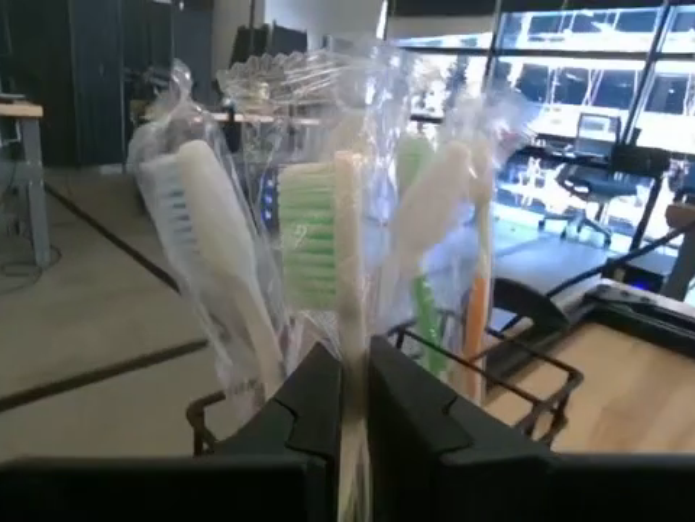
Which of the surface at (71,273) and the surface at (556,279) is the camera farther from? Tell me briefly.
Probably the surface at (556,279).
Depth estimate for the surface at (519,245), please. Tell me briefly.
12.7 feet or so.
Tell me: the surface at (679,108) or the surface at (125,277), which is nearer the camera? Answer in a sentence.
It's the surface at (125,277).
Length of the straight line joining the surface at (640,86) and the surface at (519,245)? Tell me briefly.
Best guess: 5.0 feet.
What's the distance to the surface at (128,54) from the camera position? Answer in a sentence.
Its depth is about 12.1 feet.
